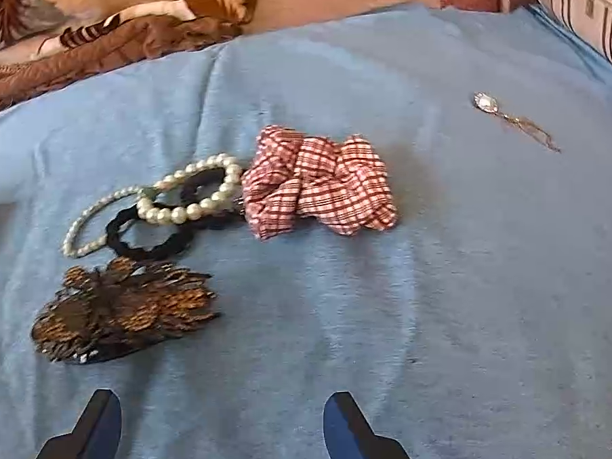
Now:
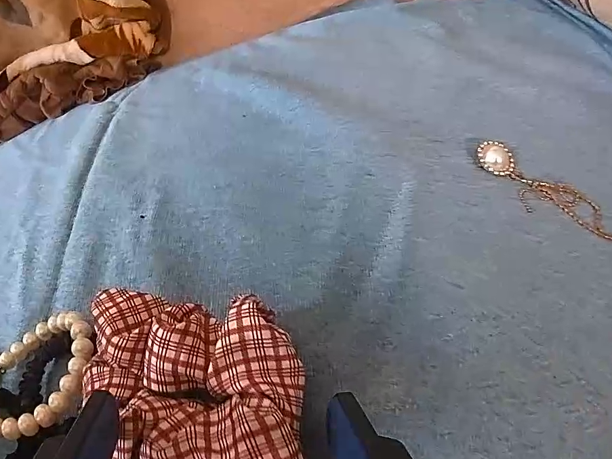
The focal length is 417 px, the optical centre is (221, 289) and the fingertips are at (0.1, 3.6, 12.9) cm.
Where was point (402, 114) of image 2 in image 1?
[433, 77]
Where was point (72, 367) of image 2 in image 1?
[229, 181]
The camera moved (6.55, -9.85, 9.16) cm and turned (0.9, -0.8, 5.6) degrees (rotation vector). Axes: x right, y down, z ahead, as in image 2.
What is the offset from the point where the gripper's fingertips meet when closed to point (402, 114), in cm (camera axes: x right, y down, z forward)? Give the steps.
In image 1: (433, 77)
Lens distortion: too large to triangulate
Estimated depth ≈ 19.9 cm
Right of the camera ≈ 10.0 cm
Down from the camera ≈ -9.7 cm
From the fingertips = (right, down, depth) - fingertips = (10.0, -9.7, 19.9) - (0.1, 3.6, 12.9) = (9.9, -13.3, 7.0) cm
Between the fingers? no
